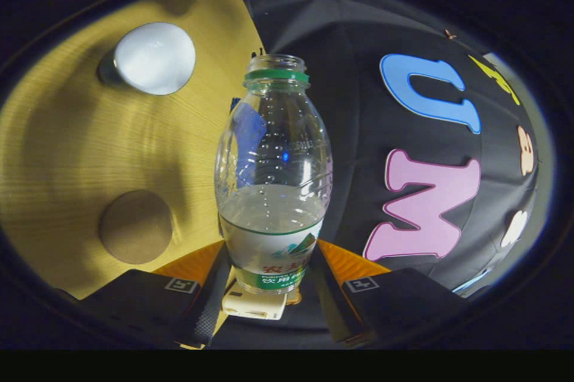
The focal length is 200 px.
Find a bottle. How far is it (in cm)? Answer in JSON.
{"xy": [272, 177], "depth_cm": 8.8}
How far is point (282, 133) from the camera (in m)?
0.084
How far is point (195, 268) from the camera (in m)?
0.100
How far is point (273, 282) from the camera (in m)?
0.121
